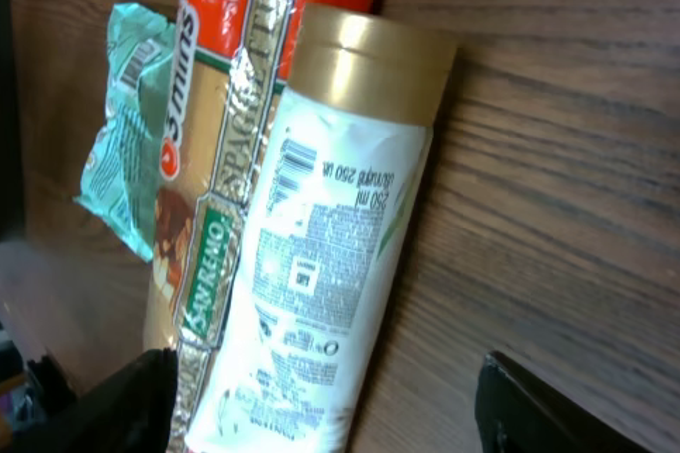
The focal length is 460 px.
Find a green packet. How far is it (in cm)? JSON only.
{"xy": [120, 176], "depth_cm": 25.7}
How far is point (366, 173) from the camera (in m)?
0.136
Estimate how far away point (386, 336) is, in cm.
18.5
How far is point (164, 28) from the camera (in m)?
0.236
